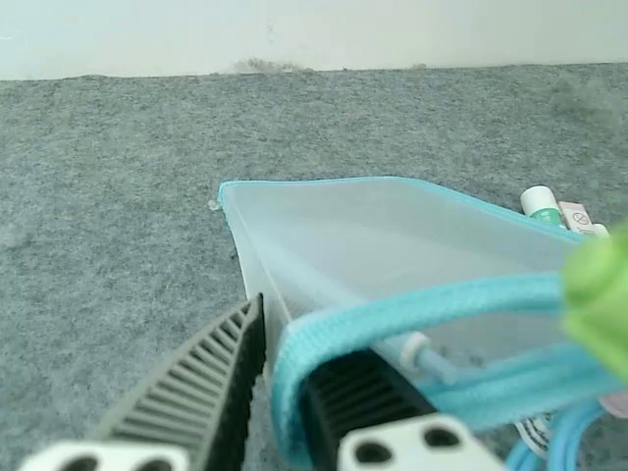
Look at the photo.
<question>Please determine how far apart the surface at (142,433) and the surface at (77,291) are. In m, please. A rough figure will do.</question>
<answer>Roughly 0.20 metres.</answer>
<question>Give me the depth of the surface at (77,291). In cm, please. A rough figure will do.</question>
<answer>The camera is 25 centimetres from the surface at (77,291).</answer>
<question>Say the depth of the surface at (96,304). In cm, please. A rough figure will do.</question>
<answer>The surface at (96,304) sits about 25 centimetres away.</answer>
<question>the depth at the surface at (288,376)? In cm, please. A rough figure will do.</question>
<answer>10 centimetres or so.</answer>
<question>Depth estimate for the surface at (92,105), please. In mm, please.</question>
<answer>388 millimetres or so.</answer>
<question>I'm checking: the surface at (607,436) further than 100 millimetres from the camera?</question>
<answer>Yes.</answer>
